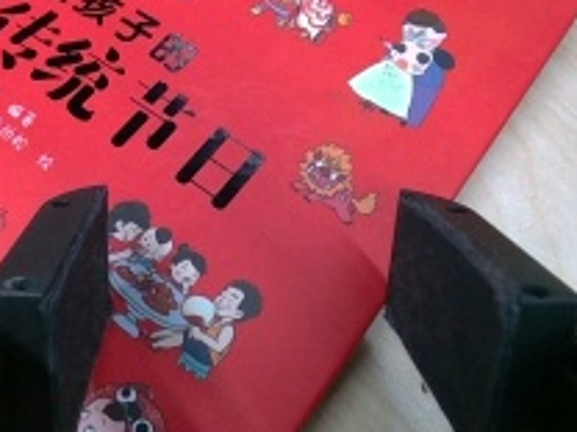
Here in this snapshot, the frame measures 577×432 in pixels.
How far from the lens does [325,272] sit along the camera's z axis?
0.114 metres

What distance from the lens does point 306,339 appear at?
0.355ft

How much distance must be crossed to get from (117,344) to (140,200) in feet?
0.091

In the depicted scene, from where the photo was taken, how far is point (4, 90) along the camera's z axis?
4.73 inches

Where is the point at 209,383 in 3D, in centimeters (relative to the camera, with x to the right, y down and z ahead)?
(-1.4, 2.8, 10.3)

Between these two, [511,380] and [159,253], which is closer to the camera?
[511,380]

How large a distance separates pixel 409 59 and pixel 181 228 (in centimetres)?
6.3

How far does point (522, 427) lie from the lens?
2.83 inches

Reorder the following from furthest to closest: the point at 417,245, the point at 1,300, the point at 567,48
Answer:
the point at 567,48, the point at 417,245, the point at 1,300

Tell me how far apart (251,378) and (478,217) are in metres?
0.046

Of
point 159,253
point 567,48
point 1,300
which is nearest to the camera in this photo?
point 1,300

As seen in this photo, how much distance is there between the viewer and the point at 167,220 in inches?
4.46

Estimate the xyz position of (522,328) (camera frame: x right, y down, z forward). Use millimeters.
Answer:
(24, 12, 68)

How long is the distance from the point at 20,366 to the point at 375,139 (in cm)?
8.5

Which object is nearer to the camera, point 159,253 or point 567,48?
point 159,253

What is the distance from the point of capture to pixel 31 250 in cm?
7.0

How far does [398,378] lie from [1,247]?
7.8 cm

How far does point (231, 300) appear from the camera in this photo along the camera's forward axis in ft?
0.358

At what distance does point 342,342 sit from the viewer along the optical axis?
10.9 centimetres

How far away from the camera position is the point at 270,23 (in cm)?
13.5

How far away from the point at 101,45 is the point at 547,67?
0.106m

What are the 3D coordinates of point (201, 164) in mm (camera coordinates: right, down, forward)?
(-18, -10, 119)
